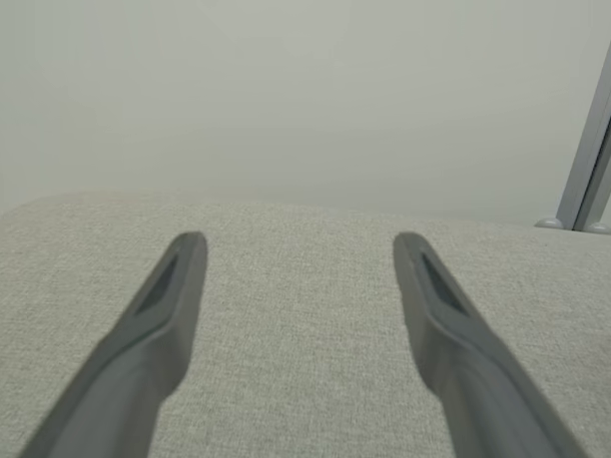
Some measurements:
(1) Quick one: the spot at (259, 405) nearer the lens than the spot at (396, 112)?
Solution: yes
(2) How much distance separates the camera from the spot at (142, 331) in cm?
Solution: about 7.9 cm
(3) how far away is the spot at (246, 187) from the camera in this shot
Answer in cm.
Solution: about 78.9 cm
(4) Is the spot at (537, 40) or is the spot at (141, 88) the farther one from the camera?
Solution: the spot at (141, 88)
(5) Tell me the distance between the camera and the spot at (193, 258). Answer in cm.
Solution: about 9.7 cm
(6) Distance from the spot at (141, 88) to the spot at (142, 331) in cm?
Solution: about 73.1 cm
